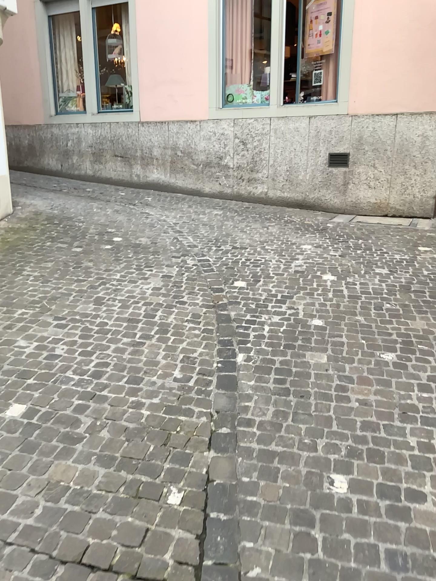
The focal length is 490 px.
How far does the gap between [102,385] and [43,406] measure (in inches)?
12.5

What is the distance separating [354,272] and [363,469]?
2.47m

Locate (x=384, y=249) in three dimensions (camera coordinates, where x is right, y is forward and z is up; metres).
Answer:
(1.64, 4.78, 0.34)

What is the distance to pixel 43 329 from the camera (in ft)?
10.6

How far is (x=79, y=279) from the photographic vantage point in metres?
4.11

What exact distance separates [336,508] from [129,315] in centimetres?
206

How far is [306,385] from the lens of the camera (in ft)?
8.57

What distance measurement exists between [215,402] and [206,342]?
2.18 ft

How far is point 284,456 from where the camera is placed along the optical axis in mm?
2098

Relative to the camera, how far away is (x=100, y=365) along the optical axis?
2801 millimetres

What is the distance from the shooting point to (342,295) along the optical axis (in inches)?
149

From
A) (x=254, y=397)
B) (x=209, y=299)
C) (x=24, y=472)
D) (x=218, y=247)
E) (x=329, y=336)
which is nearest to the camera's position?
(x=24, y=472)

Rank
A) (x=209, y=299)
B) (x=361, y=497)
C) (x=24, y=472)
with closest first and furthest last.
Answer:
(x=361, y=497) → (x=24, y=472) → (x=209, y=299)

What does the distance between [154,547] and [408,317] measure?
95.0 inches

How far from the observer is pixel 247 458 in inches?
82.2

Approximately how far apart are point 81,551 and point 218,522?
1.58ft

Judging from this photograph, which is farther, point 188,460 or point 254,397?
point 254,397

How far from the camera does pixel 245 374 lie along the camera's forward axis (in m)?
2.74

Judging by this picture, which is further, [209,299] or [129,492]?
[209,299]

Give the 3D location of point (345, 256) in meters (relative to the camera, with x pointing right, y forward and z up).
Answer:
(1.22, 4.62, 0.26)

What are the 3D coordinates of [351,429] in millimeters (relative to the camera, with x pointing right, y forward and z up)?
(626, 2250, -672)

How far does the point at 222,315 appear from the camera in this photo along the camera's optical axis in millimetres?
3496
